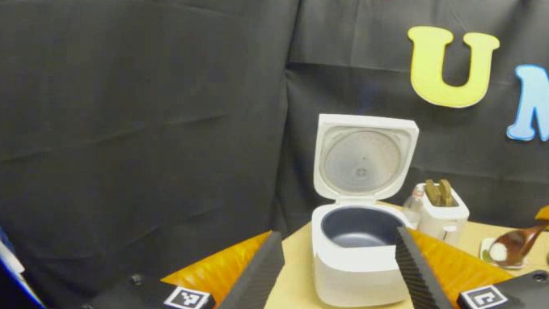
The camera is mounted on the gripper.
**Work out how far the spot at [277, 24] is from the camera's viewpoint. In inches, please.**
About 41.2 inches from the camera.

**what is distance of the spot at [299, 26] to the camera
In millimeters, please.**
1135 millimeters from the camera.

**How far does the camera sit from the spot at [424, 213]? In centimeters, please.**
It's about 65.9 centimeters away.

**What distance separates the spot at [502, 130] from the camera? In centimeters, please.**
It's roughly 69.8 centimeters from the lens.

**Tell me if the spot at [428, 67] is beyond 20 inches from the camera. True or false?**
true

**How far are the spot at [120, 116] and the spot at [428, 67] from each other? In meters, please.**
Best guess: 1.114 meters.

